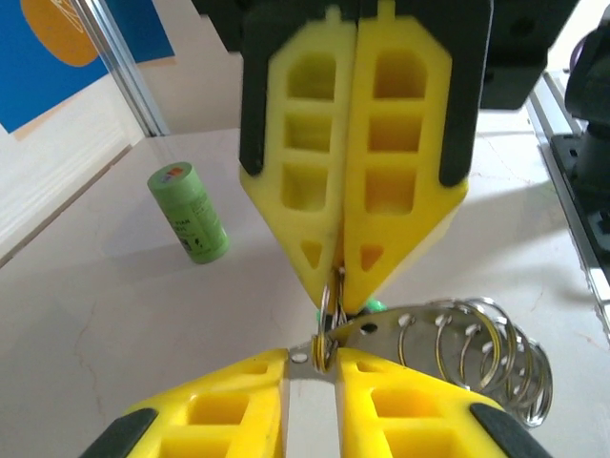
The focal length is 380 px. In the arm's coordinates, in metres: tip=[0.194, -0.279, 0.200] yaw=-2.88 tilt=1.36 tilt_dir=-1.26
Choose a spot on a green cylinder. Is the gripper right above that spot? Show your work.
Green cylinder: at (176, 188)
Going straight down, the gripper lands at: (311, 368)
Offset right in the picture ~ -0.152 m
Offset up in the picture ~ 0.261 m
Picture right, in the arm's axes = (cos(yaw), sin(yaw)) = (cos(-2.88), sin(-2.88)) = (-0.966, -0.259)
Picture up, in the arm's axes = (-sin(yaw), cos(yaw)) = (0.259, -0.966)
Move = offset right * picture right + offset up * picture up = -0.152 * (-0.966, -0.259) + 0.261 * (0.259, -0.966) = (0.214, -0.213) m
New position = tip + move = (0.194, -0.279) + (0.214, -0.213) = (0.408, -0.492) m
Length of the move = sqrt(0.214**2 + (-0.213)**2) = 0.302 m
Lined up (within 0.02 m)? 0.302 >= 0.02, so no
